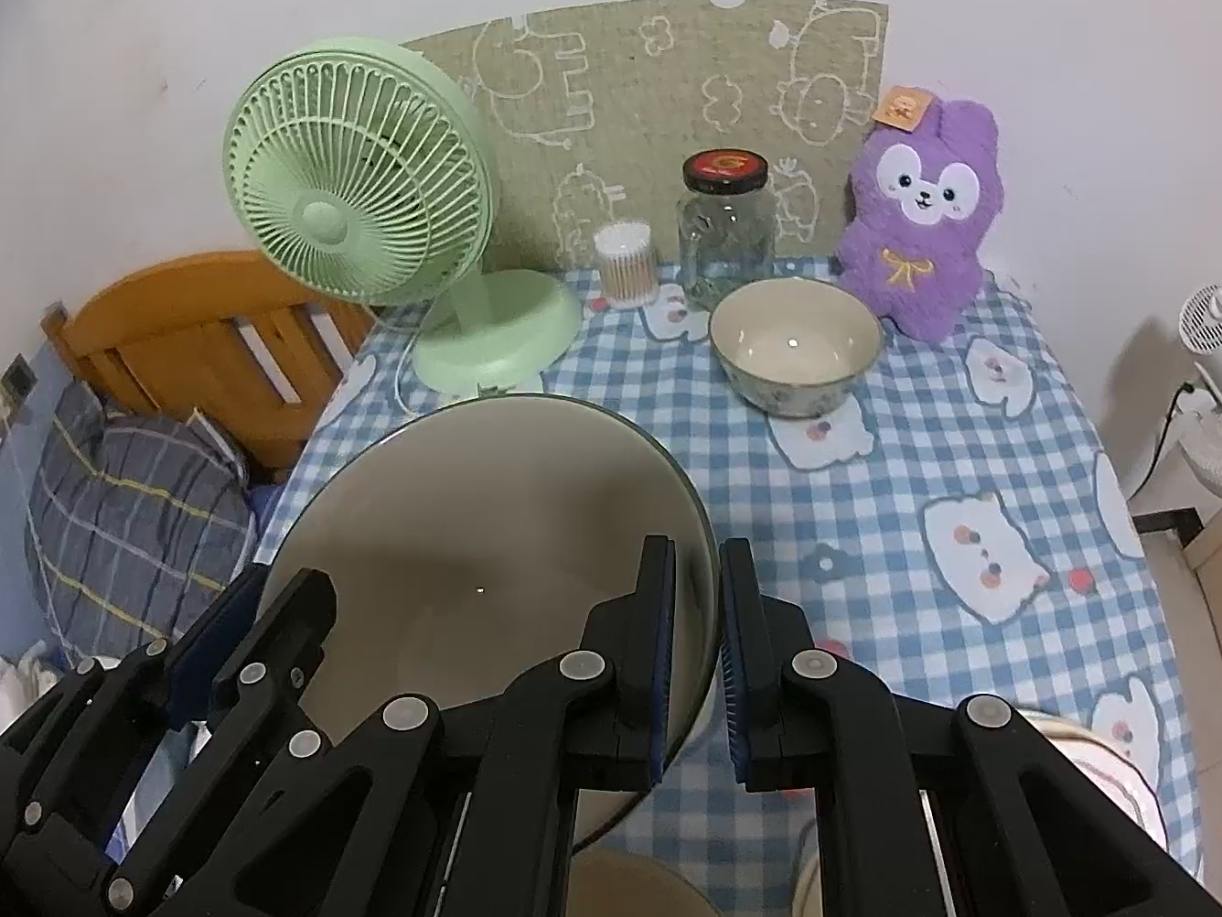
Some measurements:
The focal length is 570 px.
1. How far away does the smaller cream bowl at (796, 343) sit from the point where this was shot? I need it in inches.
approx. 17.5 in
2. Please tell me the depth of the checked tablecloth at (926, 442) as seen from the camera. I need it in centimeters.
approx. 40.9 cm
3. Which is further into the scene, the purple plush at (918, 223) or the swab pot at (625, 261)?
the swab pot
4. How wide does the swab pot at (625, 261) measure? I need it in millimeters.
approx. 54 mm
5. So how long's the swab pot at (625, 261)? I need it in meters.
approx. 0.084 m
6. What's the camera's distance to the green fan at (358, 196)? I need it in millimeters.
approx. 280 mm
